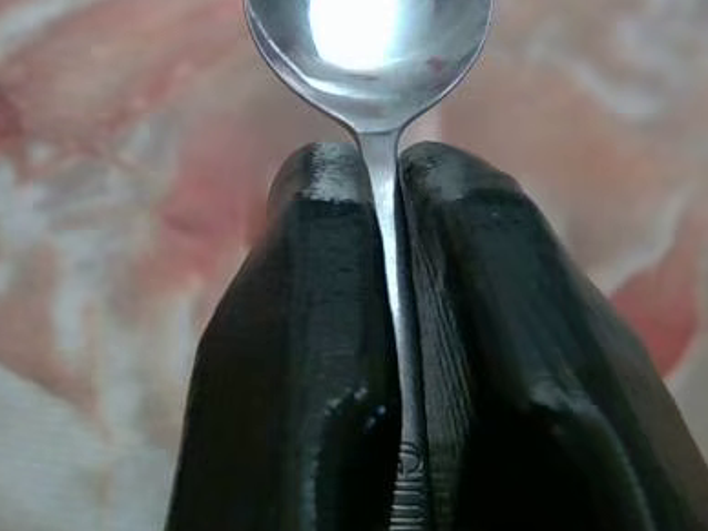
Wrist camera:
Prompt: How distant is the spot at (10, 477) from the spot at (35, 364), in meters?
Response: 0.018 meters.

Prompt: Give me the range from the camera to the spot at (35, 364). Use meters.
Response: 0.117 meters.

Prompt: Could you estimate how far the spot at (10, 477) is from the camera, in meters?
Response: 0.107 meters.

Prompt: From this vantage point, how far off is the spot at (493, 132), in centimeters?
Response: 15.4 centimeters.

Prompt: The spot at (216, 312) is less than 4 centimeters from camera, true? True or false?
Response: False.

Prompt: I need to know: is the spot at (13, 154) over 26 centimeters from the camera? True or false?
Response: False.

